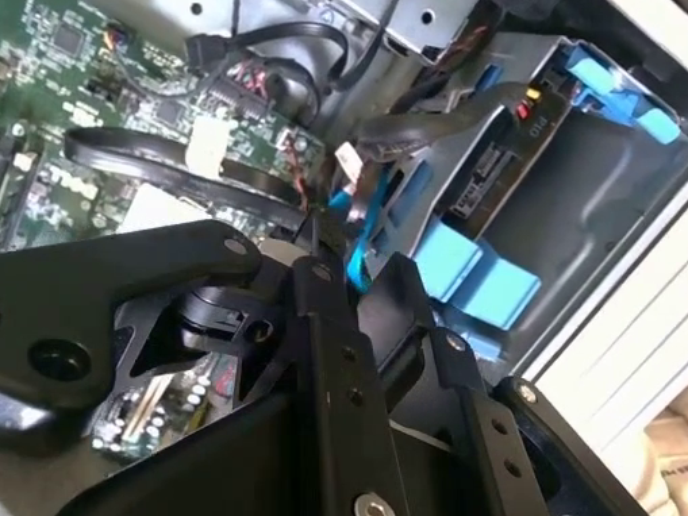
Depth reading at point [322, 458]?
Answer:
Roughly 0.068 m.
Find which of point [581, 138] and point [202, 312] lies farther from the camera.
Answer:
Point [581, 138].
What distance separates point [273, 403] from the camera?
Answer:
Roughly 0.083 m.
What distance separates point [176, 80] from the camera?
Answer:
Roughly 0.291 m.
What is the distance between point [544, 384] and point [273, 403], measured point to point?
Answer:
Roughly 0.406 m.
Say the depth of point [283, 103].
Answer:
Roughly 0.305 m.
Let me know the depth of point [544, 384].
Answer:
Roughly 0.439 m.
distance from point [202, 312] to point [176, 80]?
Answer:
Roughly 0.228 m.
